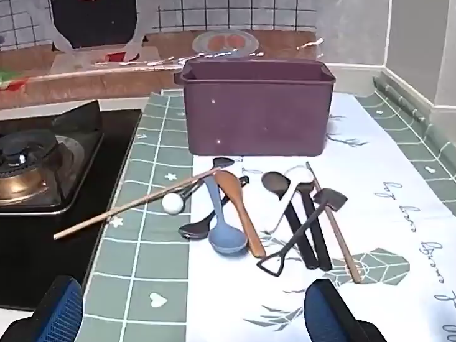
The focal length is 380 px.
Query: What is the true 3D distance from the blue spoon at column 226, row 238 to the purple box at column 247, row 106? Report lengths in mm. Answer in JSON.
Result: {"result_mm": 181}
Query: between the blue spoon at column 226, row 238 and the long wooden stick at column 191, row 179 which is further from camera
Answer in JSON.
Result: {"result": "long wooden stick"}
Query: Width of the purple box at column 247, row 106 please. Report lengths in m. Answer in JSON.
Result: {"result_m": 0.180}
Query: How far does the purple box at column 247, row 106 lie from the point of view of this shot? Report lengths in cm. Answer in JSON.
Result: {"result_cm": 46.1}
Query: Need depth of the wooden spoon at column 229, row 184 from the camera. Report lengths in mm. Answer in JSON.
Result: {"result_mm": 432}
